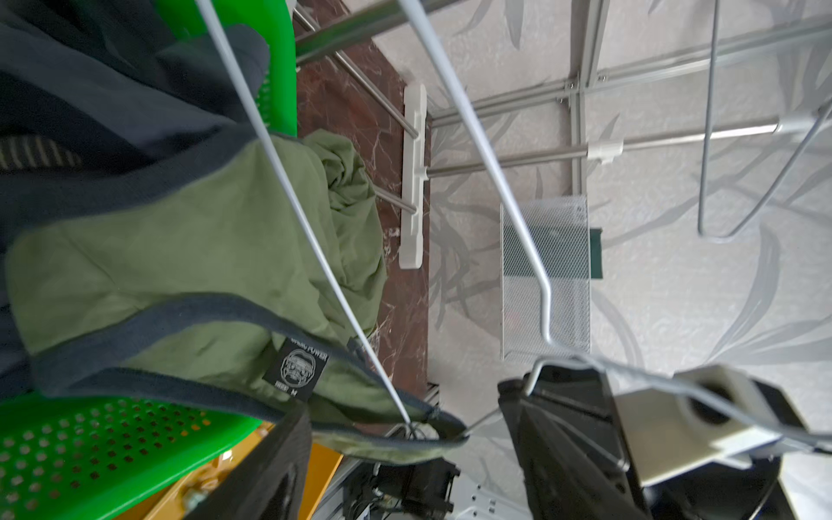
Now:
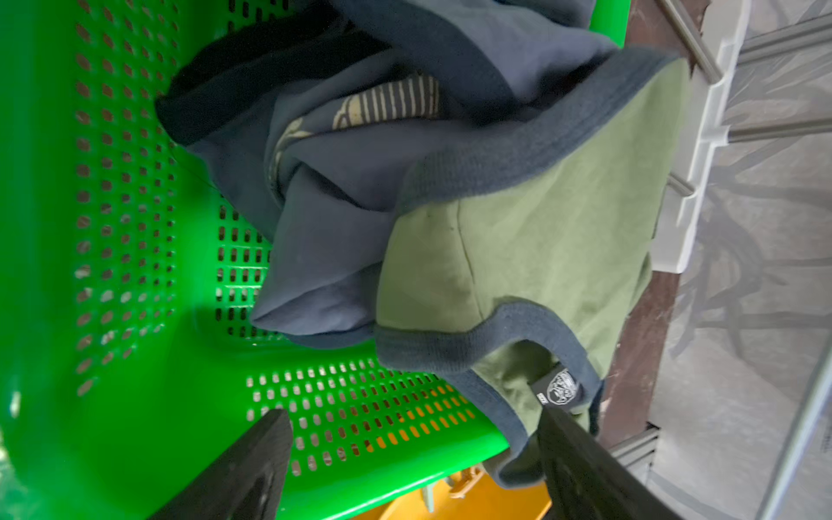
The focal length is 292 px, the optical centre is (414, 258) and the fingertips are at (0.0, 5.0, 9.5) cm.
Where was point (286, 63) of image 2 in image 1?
out of view
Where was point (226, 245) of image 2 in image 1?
out of view
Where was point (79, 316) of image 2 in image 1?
out of view
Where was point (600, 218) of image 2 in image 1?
[255, 229]
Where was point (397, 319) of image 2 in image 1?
[44, 339]
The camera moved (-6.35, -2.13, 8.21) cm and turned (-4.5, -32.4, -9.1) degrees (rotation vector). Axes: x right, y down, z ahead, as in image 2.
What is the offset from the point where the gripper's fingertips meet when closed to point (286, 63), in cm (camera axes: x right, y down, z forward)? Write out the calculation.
In image 1: out of view, so can't triangulate
Depth ≈ 13.0 cm
Right of the camera ≈ -5.7 cm
Down from the camera ≈ -8.1 cm
From the fingertips = (right, down, depth) − fingertips = (-5.7, -8.1, 13.0) − (0.0, 5.0, 9.5) = (-5.7, -13.1, 3.5) cm
Between the fingers? no
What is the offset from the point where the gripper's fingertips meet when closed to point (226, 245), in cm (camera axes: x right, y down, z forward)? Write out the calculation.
In image 1: out of view, so can't triangulate
Depth ≈ 17.3 cm
Right of the camera = (x − centre x) × depth / focal length = (226 − 414) × 17.3 / 292 = -11.1 cm
Down from the camera = (y − centre y) × depth / focal length = (245 − 258) × 17.3 / 292 = -0.8 cm
From the fingertips = (right, down, depth) − fingertips = (-11.1, -0.8, 17.3) − (0.0, 5.0, 9.5) = (-11.1, -5.8, 7.8) cm
Between the fingers? no
